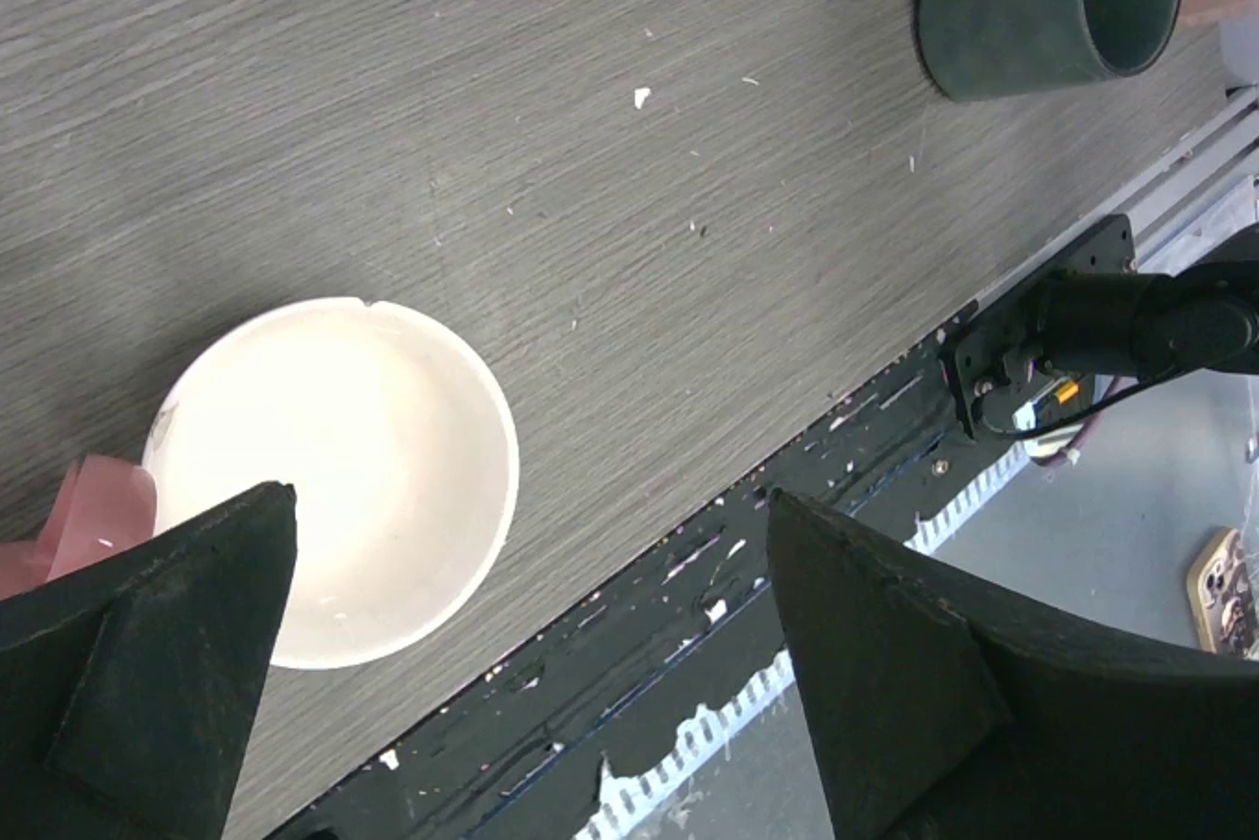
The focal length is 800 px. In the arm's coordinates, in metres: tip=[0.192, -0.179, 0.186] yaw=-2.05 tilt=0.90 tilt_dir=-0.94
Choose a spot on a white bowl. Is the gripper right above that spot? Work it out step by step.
White bowl: pixel (338, 401)
Where the gripper would land: (322, 415)
Offset right in the picture ≈ 0.005 m
Offset up in the picture ≈ 0.005 m
Picture right, in the arm's axes = (cos(yaw), sin(yaw)) = (cos(-2.05), sin(-2.05)) = (-0.461, -0.887)
Picture up, in the arm's axes = (-sin(yaw), cos(yaw)) = (0.887, -0.461)
Move = offset right × picture right + offset up × picture up = 0.005 × (-0.461, -0.887) + 0.005 × (0.887, -0.461) = (0.002, -0.007) m
Target = tip + move = (0.192, -0.179) + (0.002, -0.007) = (0.194, -0.186) m
Length of the move = √(0.002² + (-0.007)²) = 0.007 m
Lined up (within 0.02 m)? 0.007 < 0.02, so yes
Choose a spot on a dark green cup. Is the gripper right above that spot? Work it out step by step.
Dark green cup: pixel (1034, 19)
Where the gripper would land: (322, 415)
Offset right in the picture ≈ 0.320 m
Offset up in the picture ≈ 0.174 m
Picture right, in the arm's axes = (cos(yaw), sin(yaw)) = (cos(-2.05), sin(-2.05)) = (-0.461, -0.887)
Picture up, in the arm's axes = (-sin(yaw), cos(yaw)) = (0.887, -0.461)
Move = offset right × picture right + offset up × picture up = 0.320 × (-0.461, -0.887) + 0.174 × (0.887, -0.461) = (0.007, -0.364) m
Target = tip + move = (0.192, -0.179) + (0.007, -0.364) = (0.199, -0.543) m
Length of the move = √(0.007² + (-0.364)²) = 0.364 m
Lined up (within 0.02 m)? 0.364 ≥ 0.02, so no
